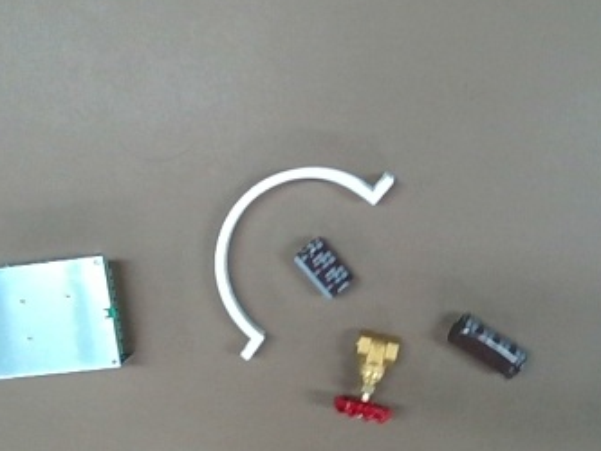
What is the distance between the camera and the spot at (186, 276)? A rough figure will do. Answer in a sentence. It's 0.62m away.
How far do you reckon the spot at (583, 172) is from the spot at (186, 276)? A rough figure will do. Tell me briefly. Close to 0.35m.
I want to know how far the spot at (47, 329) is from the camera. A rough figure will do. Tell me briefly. Roughly 0.59m from the viewpoint.
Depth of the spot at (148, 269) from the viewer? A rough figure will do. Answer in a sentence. The spot at (148, 269) sits about 0.62m away.
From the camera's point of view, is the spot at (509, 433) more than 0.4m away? yes
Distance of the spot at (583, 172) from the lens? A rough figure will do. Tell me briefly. Looks like 0.60m.
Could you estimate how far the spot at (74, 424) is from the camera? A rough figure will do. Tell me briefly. Roughly 0.63m.
